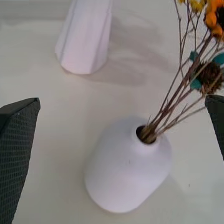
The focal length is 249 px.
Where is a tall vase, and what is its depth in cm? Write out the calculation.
Pixel: (86, 21)
Edge pixels: (65, 18), (111, 24)
Span in the image = √((111 - 65)² + (24 - 18)²) = 46 px
Physical span ≈ 6.3 cm
Distance = focal length · physical span / span in the image = 249 · 6.3 / 46 = 34.1 cm
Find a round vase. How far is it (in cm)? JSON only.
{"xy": [127, 174], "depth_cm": 20.8}
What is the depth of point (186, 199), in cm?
27.8
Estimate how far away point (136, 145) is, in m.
0.206
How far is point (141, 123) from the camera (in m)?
0.220
